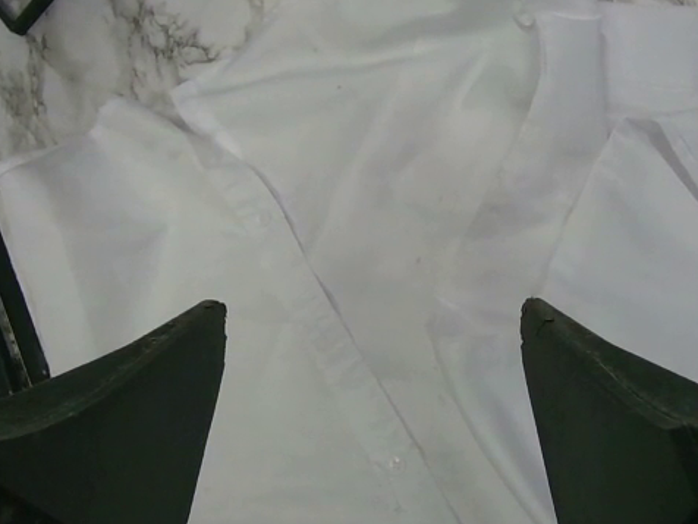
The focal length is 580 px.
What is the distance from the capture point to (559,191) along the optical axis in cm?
31.3

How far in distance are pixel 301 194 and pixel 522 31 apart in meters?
0.172

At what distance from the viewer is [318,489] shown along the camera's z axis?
34.1cm

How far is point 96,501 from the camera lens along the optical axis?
0.090 m

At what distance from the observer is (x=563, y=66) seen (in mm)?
301

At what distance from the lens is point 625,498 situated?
0.080 metres

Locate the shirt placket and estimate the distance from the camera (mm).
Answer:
(362, 367), 354 mm

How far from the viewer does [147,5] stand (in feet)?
1.501

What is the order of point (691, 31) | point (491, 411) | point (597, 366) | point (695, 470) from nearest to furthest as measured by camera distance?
1. point (695, 470)
2. point (597, 366)
3. point (491, 411)
4. point (691, 31)

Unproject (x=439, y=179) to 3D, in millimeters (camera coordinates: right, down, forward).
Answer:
(57, -51, 355)

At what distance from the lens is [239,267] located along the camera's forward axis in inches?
15.28

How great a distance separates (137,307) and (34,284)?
0.220ft

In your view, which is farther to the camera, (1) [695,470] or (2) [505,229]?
(2) [505,229]

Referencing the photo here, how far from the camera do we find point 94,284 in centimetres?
40.3

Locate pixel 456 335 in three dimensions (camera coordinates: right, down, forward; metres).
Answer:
(0.056, 0.038, 0.299)

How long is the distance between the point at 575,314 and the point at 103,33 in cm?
41.9

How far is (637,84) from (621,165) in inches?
2.06

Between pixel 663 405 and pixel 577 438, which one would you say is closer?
pixel 663 405
